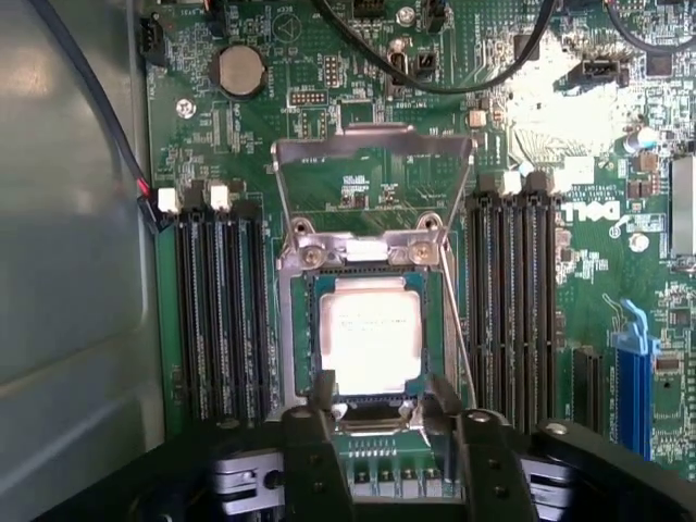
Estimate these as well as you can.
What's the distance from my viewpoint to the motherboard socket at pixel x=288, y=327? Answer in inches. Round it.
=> 7 inches, roughly.
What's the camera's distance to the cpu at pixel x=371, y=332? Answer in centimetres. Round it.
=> Maybe 18 centimetres.
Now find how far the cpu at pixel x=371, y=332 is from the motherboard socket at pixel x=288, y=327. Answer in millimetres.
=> Approximately 36 millimetres.
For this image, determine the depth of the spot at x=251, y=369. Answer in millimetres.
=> Depth: 188 millimetres.
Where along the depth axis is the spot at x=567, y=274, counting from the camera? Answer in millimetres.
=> Estimated at 189 millimetres.
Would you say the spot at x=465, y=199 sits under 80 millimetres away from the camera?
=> no
